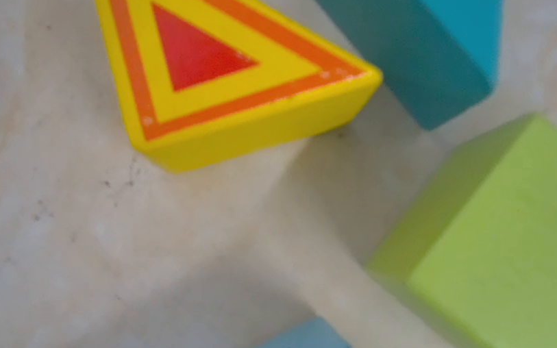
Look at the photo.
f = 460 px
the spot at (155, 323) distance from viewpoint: 3.4 inches
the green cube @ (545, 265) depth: 2.7 inches
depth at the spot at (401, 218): 3.5 inches
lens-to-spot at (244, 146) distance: 3.3 inches
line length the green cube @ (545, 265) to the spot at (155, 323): 2.6 inches
